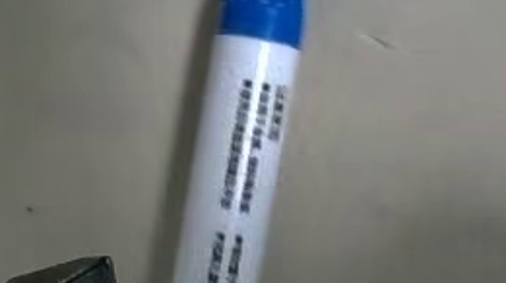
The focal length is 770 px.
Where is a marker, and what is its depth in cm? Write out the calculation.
Location: (254, 61)
Edges: (186, 206), (266, 220)
Apparent span = sqrt((266 - 186)^2 + (220 - 206)^2) = 81 px
Real span: about 1.2 cm
Depth = focal length * real span / apparent span = 770 * 1.2 / 81 = 11.4 cm
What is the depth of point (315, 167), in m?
0.126
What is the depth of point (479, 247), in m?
0.123
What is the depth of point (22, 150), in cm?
13.1
